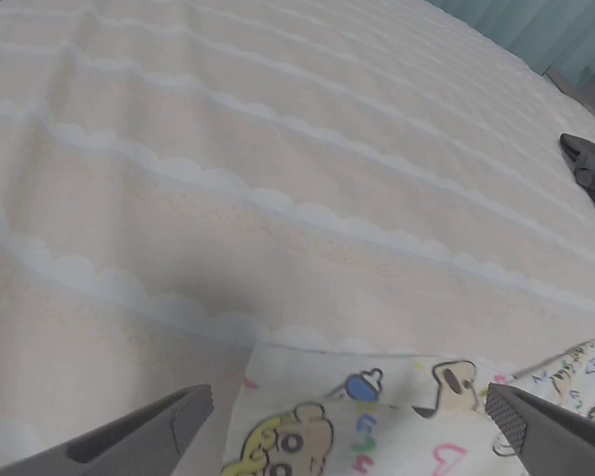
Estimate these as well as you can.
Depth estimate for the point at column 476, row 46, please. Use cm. ~59.4 cm
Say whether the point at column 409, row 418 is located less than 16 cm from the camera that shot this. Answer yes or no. yes
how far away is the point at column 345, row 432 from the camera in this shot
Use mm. ~111 mm
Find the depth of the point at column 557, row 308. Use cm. ~19.3 cm
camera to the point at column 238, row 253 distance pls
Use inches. ~5.9 in
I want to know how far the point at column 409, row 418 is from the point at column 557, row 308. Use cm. ~19.5 cm
